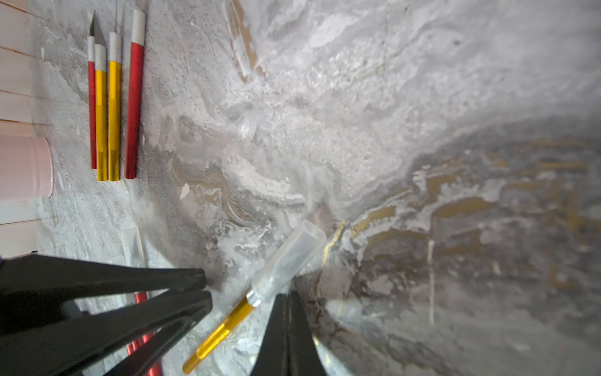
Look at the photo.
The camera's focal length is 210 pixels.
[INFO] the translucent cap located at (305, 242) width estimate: 0.013m
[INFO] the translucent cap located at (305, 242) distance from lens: 0.091m
